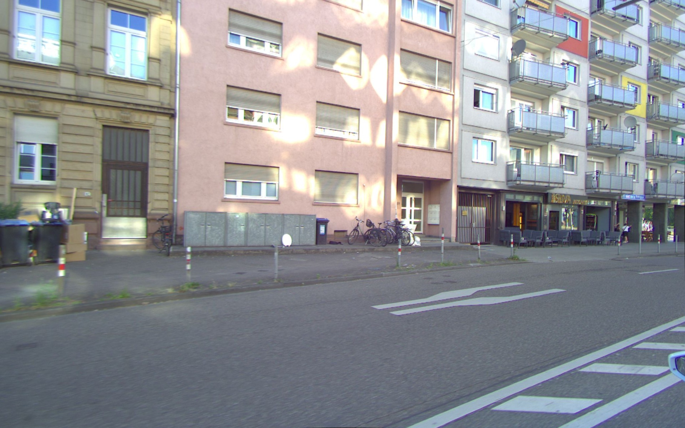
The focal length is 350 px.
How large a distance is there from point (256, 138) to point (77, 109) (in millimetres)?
5790

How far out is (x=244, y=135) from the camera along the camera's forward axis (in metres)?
13.9

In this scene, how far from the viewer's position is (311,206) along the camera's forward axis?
50.0 ft

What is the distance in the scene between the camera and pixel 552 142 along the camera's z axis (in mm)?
22132

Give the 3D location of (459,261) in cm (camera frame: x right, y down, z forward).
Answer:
(394, 148, 1210)

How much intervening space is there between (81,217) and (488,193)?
64.3 feet

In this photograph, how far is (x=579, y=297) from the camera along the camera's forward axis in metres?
7.14

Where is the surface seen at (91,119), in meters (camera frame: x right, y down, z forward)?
(-8.31, -3.05, 11.52)

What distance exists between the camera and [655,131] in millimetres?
28710

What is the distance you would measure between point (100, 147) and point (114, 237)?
2.99 m

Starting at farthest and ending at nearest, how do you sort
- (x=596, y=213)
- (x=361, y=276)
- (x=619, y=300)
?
(x=596, y=213) > (x=361, y=276) > (x=619, y=300)

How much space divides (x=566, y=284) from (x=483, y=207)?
42.6ft

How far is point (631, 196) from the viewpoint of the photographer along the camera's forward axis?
85.6 feet

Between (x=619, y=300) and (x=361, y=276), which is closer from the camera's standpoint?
(x=619, y=300)

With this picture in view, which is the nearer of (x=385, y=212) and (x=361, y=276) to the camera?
(x=361, y=276)

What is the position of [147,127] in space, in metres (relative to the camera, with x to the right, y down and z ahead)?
(-6.93, -3.00, 12.33)

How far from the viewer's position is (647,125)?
28.1m

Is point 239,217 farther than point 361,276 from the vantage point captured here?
Yes

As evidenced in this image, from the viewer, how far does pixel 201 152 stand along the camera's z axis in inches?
522

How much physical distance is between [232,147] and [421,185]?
10831 mm

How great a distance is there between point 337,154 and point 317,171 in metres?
1.22

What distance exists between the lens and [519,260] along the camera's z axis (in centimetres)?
1356

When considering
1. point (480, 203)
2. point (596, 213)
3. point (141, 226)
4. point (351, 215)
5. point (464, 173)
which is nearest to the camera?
point (141, 226)
